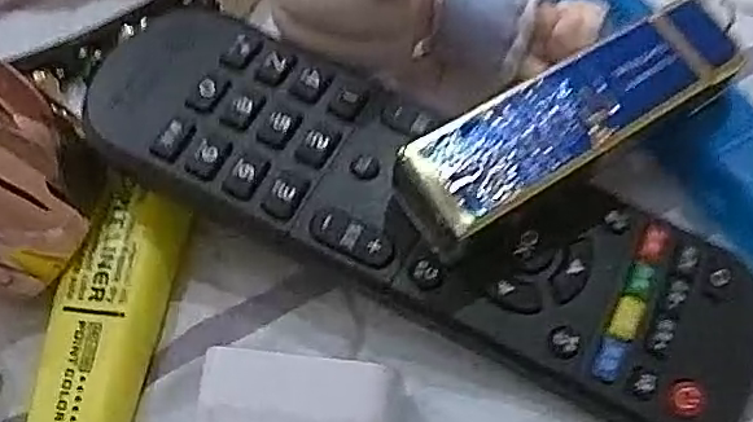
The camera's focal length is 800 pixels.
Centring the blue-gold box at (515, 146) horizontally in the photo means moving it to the left.
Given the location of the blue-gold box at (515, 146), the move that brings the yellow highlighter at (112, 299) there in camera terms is 81 mm to the right, 30 mm up and 13 mm back.
